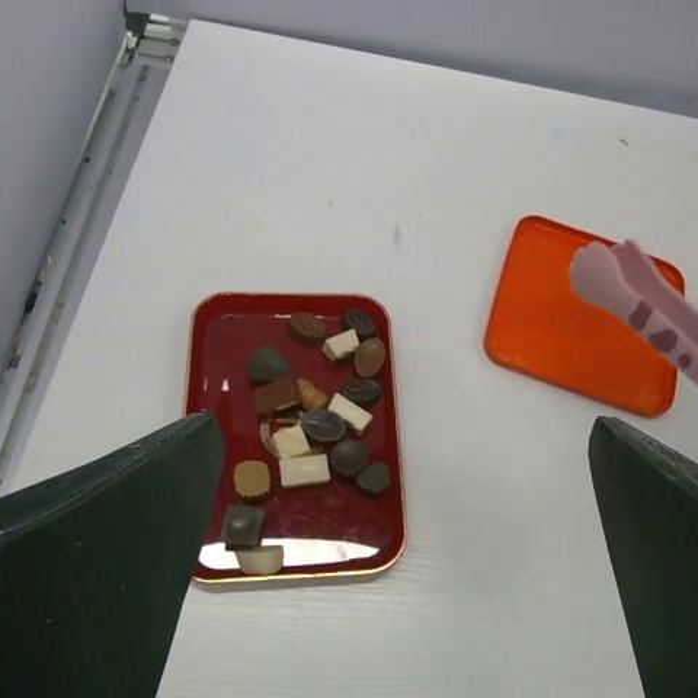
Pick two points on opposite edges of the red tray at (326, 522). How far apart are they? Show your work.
True span: about 23.9 cm
Edges: (288, 295), (300, 579)
Span in the image = sqrt((300 - 288)^2 + (579 - 295)^2) = 284 px
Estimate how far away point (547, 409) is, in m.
0.567
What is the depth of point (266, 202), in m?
0.619
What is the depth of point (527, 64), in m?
0.772
